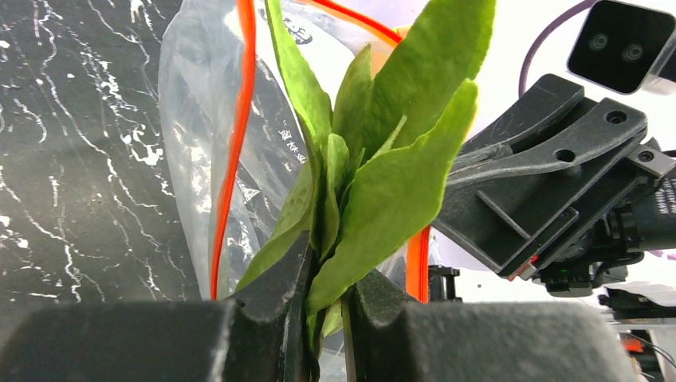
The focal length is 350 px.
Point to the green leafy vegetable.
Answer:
(383,183)

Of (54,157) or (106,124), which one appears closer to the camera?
(54,157)

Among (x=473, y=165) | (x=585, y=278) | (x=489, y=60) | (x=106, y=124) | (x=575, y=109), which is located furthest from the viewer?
(x=489, y=60)

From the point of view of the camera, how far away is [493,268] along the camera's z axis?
177 mm

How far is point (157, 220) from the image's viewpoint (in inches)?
14.12

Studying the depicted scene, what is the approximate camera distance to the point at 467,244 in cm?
16.7

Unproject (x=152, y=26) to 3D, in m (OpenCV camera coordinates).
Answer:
(-0.214, -0.200, 0.406)

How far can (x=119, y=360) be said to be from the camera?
0.100 feet

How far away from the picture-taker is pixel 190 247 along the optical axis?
0.381 m

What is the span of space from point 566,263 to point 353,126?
0.243 metres

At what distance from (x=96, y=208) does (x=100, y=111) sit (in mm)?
99

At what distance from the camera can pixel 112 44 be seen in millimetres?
363

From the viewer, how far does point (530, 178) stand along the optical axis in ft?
0.539

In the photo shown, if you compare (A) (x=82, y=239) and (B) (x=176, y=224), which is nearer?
(A) (x=82, y=239)

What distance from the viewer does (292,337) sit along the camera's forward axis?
0.072 meters

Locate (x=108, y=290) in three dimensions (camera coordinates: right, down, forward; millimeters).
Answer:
(-203, 87, 309)

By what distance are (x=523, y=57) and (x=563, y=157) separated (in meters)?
0.591

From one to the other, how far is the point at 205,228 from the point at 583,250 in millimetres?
363
